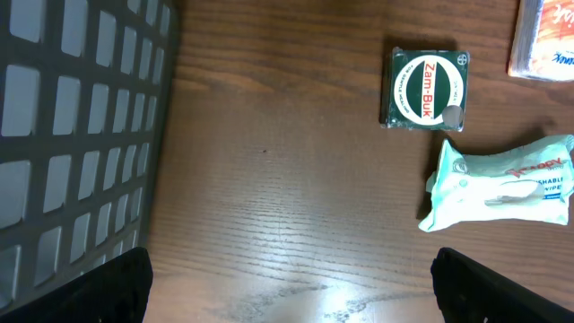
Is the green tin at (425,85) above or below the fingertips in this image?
In the image, the green tin at (425,85) is above the fingertips.
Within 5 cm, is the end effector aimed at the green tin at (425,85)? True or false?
false
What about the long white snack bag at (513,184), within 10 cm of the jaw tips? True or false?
false
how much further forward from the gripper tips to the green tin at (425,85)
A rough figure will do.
6 in or so.
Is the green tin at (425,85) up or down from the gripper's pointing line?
Shift up.
